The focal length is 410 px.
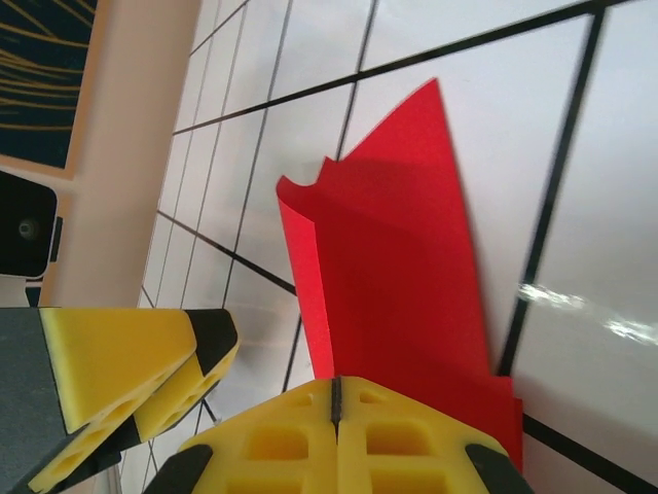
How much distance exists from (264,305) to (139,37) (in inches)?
18.76

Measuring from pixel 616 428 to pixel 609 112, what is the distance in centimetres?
6.7

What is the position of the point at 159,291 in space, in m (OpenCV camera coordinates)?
(-0.182, 0.044, 0.437)

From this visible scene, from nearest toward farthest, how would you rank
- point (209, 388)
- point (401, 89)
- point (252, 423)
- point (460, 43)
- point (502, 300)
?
1. point (252, 423)
2. point (502, 300)
3. point (460, 43)
4. point (401, 89)
5. point (209, 388)

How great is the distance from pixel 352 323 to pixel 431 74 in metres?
0.091

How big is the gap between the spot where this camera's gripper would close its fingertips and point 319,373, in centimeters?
6.7

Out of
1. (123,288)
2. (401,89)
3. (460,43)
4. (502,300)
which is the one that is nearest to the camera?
(502,300)

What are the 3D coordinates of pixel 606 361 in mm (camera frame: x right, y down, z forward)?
(57, 23, 82)

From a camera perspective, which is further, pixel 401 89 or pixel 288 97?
pixel 288 97

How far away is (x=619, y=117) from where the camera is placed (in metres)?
0.087

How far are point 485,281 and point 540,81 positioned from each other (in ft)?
0.176

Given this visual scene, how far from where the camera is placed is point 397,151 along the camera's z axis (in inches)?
5.72

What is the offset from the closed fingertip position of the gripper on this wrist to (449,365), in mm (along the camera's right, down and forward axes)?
(32, -3, 20)

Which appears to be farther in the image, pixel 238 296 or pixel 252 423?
pixel 238 296

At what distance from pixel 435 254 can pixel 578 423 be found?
0.056m

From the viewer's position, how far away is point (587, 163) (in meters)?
0.091

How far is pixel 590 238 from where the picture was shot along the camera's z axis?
0.291 ft

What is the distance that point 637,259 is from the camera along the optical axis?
8.1 centimetres

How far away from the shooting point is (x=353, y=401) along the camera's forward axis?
7.7 cm

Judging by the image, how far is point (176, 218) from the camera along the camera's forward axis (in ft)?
1.398

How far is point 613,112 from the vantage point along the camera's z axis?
0.291ft

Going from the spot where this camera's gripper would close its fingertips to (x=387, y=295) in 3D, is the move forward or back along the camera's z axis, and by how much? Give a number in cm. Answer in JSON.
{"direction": "forward", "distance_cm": 4.3}

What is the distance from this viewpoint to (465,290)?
0.113 metres

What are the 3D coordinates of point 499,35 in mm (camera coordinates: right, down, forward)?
(50, -63, 117)

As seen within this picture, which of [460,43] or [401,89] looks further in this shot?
[401,89]

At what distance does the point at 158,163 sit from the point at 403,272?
501 mm

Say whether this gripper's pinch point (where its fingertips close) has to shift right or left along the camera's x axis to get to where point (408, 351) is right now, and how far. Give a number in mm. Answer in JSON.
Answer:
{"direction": "right", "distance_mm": 23}
